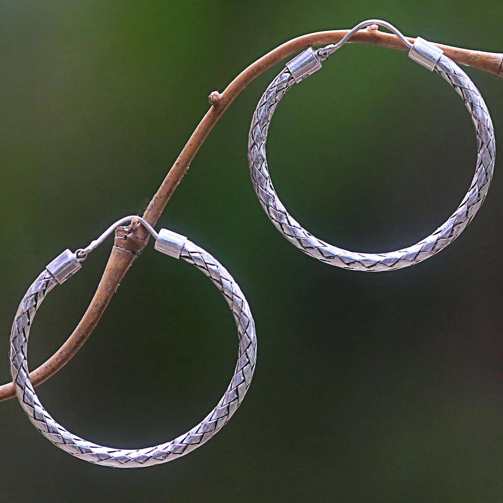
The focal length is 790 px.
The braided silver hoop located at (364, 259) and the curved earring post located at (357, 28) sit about 4 centimetres from each other.
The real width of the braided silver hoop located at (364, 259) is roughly 4 centimetres.
